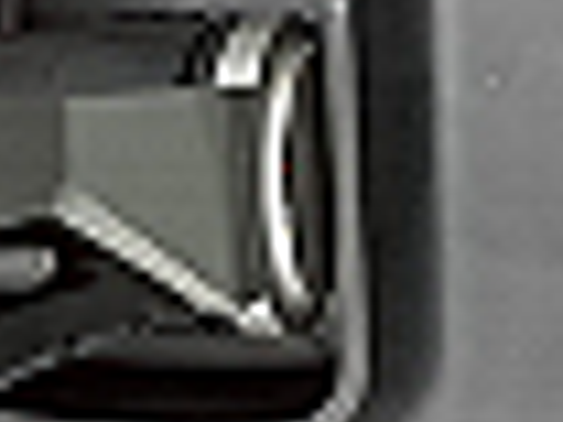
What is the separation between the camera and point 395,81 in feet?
1.273

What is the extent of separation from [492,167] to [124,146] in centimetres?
15.5

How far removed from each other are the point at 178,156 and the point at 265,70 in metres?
0.049

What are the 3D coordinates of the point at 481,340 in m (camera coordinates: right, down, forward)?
(0.078, 0.050, 0.382)

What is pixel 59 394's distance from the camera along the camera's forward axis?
452mm

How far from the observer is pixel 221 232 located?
323mm

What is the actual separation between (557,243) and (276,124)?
0.398 feet

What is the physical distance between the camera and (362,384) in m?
0.375

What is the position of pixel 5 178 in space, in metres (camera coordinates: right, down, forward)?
(-0.069, -0.009, 0.255)

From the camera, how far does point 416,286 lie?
38.8cm

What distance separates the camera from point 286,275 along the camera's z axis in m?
0.343

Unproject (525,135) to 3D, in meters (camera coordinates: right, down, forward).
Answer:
(0.095, -0.030, 0.374)

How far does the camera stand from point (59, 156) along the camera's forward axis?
10.69 inches

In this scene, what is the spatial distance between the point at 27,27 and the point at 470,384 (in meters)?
0.279

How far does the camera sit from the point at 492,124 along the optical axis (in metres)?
0.378

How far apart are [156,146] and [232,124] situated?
0.110 feet

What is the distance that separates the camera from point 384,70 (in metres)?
0.389
